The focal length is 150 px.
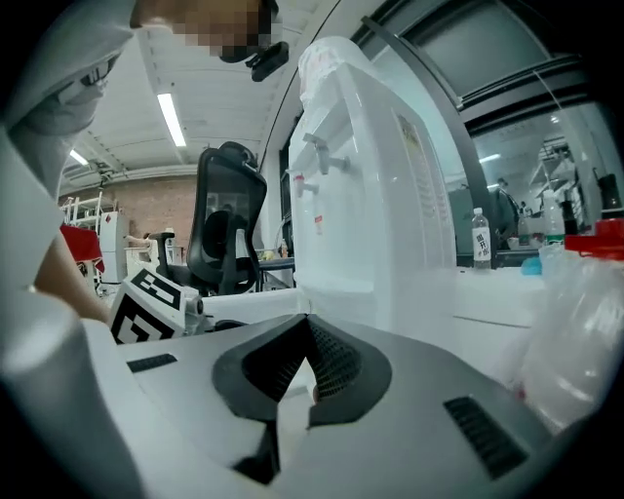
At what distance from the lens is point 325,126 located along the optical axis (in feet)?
0.736

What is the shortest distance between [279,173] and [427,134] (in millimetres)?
2849

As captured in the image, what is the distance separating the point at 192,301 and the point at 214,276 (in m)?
0.547

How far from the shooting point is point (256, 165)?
752mm

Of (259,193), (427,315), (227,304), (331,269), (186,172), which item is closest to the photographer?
(427,315)

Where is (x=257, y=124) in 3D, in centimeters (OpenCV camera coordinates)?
(-97.4, -226.5, 219.1)

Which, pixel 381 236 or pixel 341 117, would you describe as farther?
pixel 341 117

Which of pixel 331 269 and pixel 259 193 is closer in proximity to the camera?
pixel 331 269

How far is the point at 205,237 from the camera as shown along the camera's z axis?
23.08 inches

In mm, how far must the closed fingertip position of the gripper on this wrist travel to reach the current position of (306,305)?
307

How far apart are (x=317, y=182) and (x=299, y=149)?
0.094 meters

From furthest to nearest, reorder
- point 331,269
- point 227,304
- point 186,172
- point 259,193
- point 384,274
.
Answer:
point 186,172 → point 259,193 → point 227,304 → point 331,269 → point 384,274

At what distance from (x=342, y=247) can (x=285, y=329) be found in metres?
0.192

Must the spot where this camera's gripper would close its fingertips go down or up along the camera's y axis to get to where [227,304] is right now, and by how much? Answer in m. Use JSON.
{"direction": "down", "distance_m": 0.101}

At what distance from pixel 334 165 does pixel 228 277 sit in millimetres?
660

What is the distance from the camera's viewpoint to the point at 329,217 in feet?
0.952

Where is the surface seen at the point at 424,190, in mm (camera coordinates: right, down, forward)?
(179, -87, 188)

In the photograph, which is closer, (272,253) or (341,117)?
(341,117)

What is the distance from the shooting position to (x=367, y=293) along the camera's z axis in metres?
0.160

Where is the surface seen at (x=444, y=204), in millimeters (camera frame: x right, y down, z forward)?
(275, -85, 234)

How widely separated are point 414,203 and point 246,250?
761mm

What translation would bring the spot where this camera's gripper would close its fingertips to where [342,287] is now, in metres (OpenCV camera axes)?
(0.050, 0.003, 0.082)

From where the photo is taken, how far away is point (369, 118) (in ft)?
0.467

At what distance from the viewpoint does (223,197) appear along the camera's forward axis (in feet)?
2.144

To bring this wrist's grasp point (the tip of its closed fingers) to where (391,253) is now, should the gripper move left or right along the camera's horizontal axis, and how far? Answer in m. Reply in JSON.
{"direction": "right", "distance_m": 0.089}

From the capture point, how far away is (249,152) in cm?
73.1

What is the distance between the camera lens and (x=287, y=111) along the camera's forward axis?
5.800 ft
